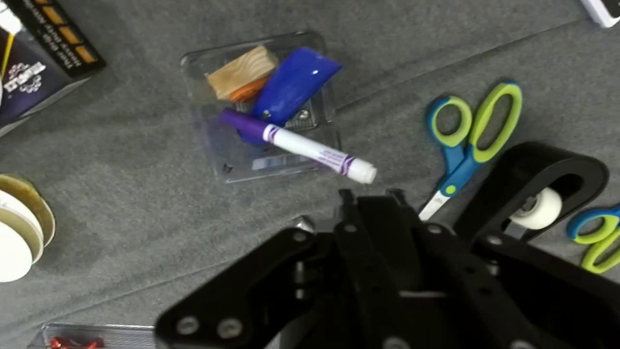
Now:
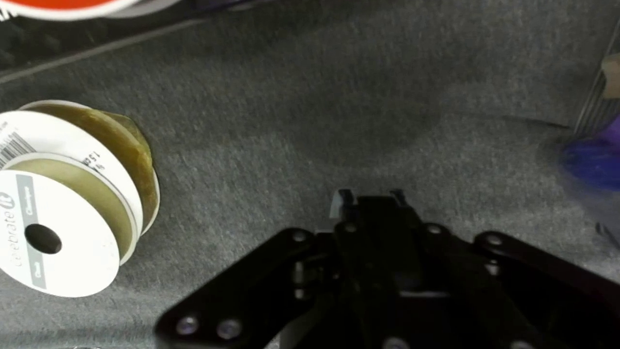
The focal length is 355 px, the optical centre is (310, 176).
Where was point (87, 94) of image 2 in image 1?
out of view
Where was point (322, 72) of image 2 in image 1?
[105, 122]
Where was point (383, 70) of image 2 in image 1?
[135, 113]
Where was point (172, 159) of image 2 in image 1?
[49, 190]
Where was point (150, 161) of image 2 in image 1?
[37, 193]
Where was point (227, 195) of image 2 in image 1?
[89, 201]
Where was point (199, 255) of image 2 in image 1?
[90, 242]
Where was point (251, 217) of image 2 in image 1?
[108, 211]
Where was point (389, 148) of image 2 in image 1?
[161, 151]
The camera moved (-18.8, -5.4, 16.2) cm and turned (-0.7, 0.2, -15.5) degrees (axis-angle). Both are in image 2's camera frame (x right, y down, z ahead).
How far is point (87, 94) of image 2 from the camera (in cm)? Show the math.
Match in image 1: out of view, so can't triangulate
Depth by eye ≈ 20.2 cm
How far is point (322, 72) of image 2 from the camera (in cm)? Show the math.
Match in image 1: (105, 122)
Lens distortion: small
Corrected for the turn = (105, 122) rotated by (0.7, -0.2, 15.5) degrees = (125, 64)
Parallax in x = 125 - 322 = -197 px
Pixels from centre = 125 - 310 = -185 px
Depth = (focal length · move right - pixels from centre · move ahead) / parallax = (355 · (-18.8) - (-185) · 16.2) / (-197) = (-6674 - (-2997)) / (-197) = -3677 / (-197) = 18.7 cm
